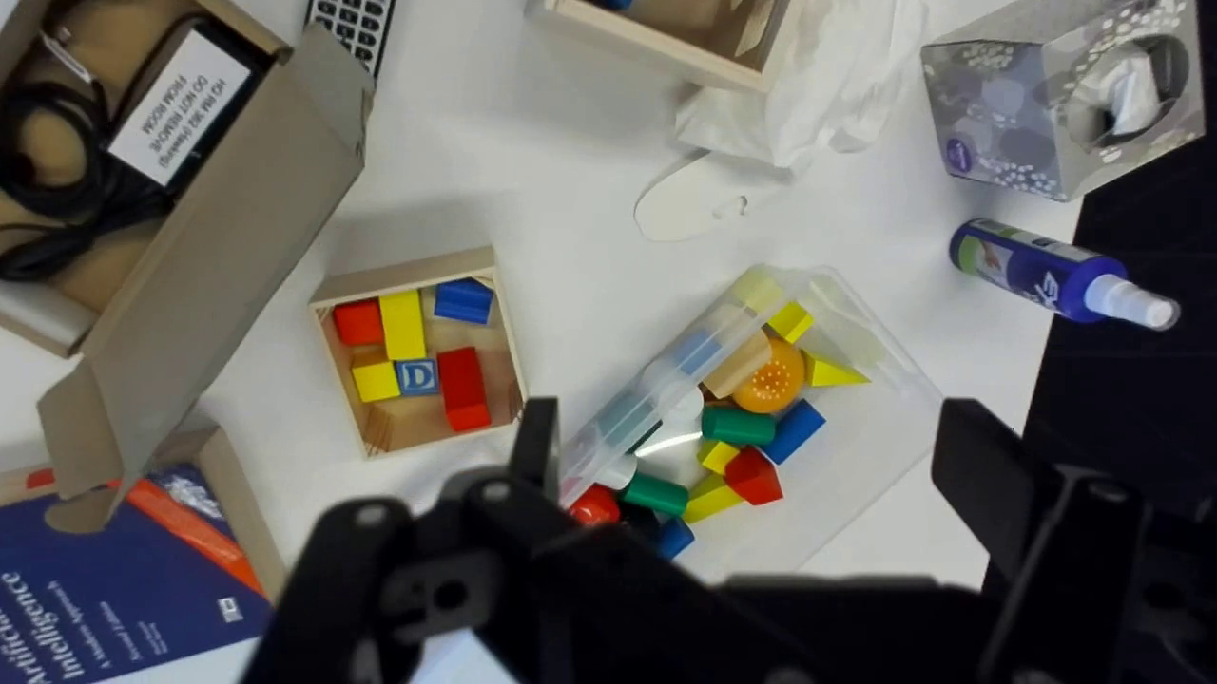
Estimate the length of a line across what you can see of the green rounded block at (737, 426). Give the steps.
Physical span ~ 6.7 cm
Opposite edges: (701, 421), (775, 432)
Apparent span = sqrt((775 - 701)**2 + (432 - 421)**2) = 75 px
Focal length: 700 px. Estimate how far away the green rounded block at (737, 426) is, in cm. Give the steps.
Depth = focal length * physical span / apparent span = 700 * 6.7 / 75 = 62.5 cm
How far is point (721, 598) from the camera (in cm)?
8.3
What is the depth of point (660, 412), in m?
0.574
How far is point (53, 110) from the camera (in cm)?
44.4
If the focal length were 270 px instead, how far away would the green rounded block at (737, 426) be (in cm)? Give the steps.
Depth = focal length * physical span / apparent span = 270 * 6.7 / 75 = 24.1 cm
